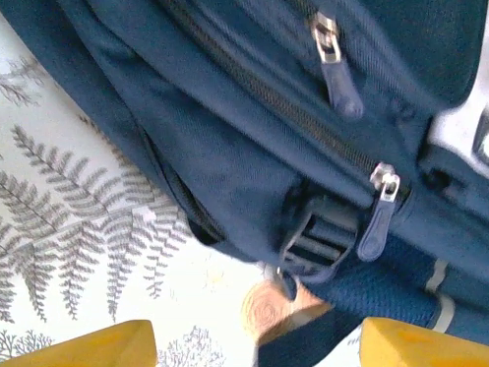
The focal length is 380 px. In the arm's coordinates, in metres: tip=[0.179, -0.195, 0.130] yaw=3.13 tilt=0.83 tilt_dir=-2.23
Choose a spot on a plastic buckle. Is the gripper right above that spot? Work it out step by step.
Plastic buckle: at (318, 239)
Going straight down, the gripper lands at: (127, 301)
Gap right in the image ~ 0.063 m
Gap up in the image ~ 0.028 m
Image right, in the arm's axes = (cos(yaw), sin(yaw)) = (cos(3.13), sin(3.13)) = (-1.000, 0.012)
Image up, in the arm's axes = (-sin(yaw), cos(yaw)) = (-0.012, -1.000)
Move = gap right * image right + gap up * image up = 0.063 * (-1.000, 0.012) + 0.028 * (-0.012, -1.000) = (-0.063, -0.027) m
Target = tip + move = (0.179, -0.195) + (-0.063, -0.027) = (0.116, -0.222) m
Distance to move = sqrt((-0.063)**2 + (-0.027)**2) = 0.069 m
Lined up (within 0.02 m)? 0.069 >= 0.02, so no
